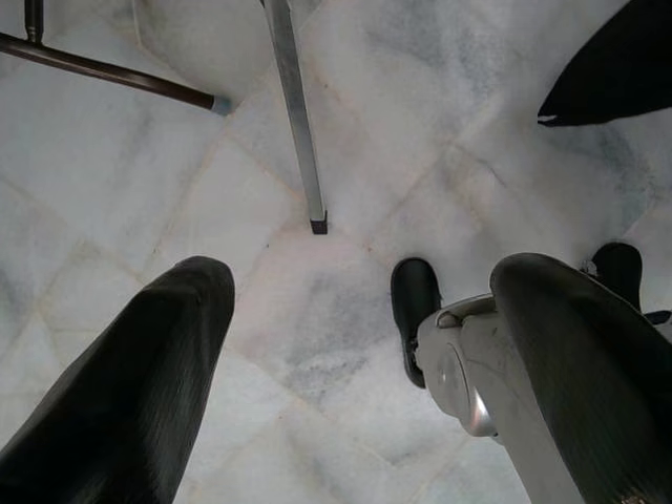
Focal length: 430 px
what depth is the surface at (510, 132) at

61.5 cm

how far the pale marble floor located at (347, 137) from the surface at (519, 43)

27.7 cm

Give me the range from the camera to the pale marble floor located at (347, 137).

62.7 cm

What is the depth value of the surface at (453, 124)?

61.9 cm

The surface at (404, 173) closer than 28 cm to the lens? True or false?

false

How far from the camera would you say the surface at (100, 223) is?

66.0 cm

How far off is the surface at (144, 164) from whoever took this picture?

64.7 cm

